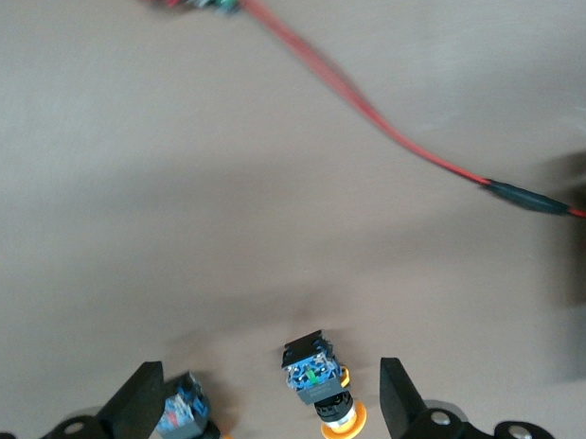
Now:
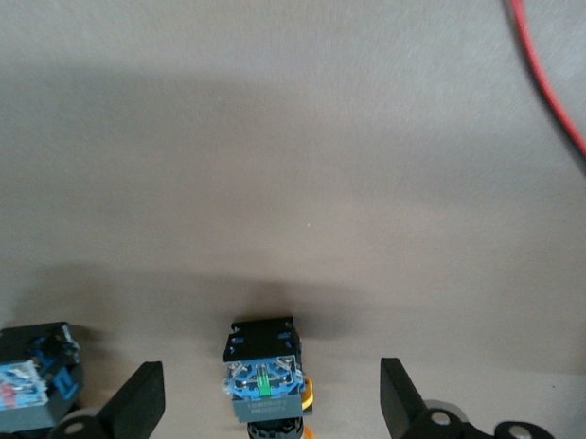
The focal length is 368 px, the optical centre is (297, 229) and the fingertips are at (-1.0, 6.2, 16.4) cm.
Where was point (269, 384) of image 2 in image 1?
[314, 375]
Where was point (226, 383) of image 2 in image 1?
[289, 381]
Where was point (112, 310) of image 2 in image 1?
[213, 356]
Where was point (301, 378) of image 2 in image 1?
[333, 366]
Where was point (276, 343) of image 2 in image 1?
[311, 348]
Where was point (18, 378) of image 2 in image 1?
[175, 407]
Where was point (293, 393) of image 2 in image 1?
[331, 376]
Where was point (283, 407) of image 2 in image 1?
[328, 387]
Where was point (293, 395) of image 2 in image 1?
[332, 378]
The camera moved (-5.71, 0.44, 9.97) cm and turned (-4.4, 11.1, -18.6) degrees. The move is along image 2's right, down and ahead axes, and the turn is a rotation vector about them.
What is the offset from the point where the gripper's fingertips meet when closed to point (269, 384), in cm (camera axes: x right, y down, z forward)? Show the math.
Same point in image 1: (314, 375)
Lens distortion: small
Without the rotation = (314, 375) rotated by (4.4, -11.1, 18.6) degrees = (201, 333)
Disparity in x = 201 - 269 = -68 px
Pixels from centre = 201 - 297 = -96 px
Depth = (focal length * move right - pixels from centre * move ahead) / disparity = (368 * (-5.71) - (-96) * 9.97) / (-68) = (-2101.28 - (-957.12)) / (-68) = -1144.16 / (-68) = 16.8 cm
Right of the camera = (x - centre x) * depth / focal length = (269 - 297) * 16.8 / 368 = -1.3 cm
Down from the camera = (y - centre y) * depth / focal length = (384 - 229) * 16.8 / 368 = 7.1 cm
From the fingertips = (right, down, depth) - fingertips = (-1.3, 7.1, 16.8) - (-1.0, 6.2, 16.4) = (-0.3, 0.9, 0.4) cm
Would closing now pinch that exact spot? yes
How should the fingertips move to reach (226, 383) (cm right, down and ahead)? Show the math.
Same point in image 1: (289, 381)
Lens distortion: small
Without the rotation = (289, 381) rotated by (4.4, -11.1, 18.6) degrees = (174, 332)
Disparity in x = 174 - 226 = -52 px
Pixels from centre = 174 - 297 = -123 px
Depth = (focal length * move right - pixels from centre * move ahead) / disparity = (368 * (-5.71) - (-123) * 9.97) / (-52) = (-2101.28 - (-1226.31)) / (-52) = -874.97 / (-52) = 16.8 cm
Right of the camera = (x - centre x) * depth / focal length = (226 - 297) * 16.8 / 368 = -3.2 cm
Down from the camera = (y - centre y) * depth / focal length = (383 - 229) * 16.8 / 368 = 7.0 cm
From the fingertips = (right, down, depth) - fingertips = (-3.2, 7.0, 16.8) - (-1.0, 6.2, 16.4) = (-2.2, 0.8, 0.4) cm
Would closing now pinch that exact spot? maybe
